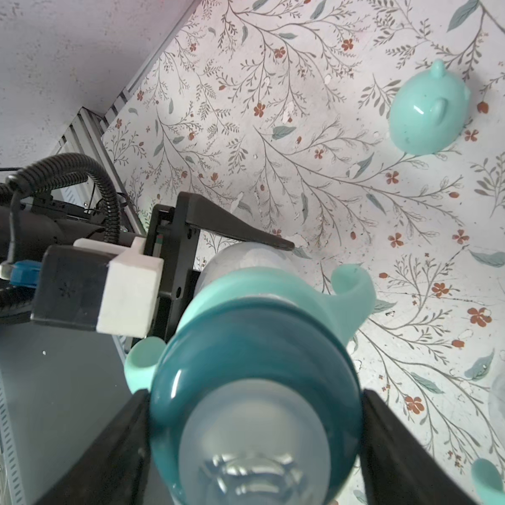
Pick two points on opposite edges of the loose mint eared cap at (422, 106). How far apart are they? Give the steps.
Actual size ≈ 6.8 cm
Edge pixels: (401, 86), (456, 138)
Apparent size = sqrt((456 - 401)^2 + (138 - 86)^2) = 76 px
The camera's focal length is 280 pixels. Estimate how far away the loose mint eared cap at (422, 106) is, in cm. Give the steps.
Distance from the camera = focal length * actual size / apparent size = 280 * 6.8 / 76 = 25.1 cm
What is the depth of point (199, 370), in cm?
7.7
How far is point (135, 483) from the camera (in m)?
0.084
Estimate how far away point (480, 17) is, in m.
0.280
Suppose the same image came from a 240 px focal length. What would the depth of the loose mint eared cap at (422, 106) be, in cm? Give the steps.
Distance from the camera = focal length * actual size / apparent size = 240 * 6.8 / 76 = 21.5 cm
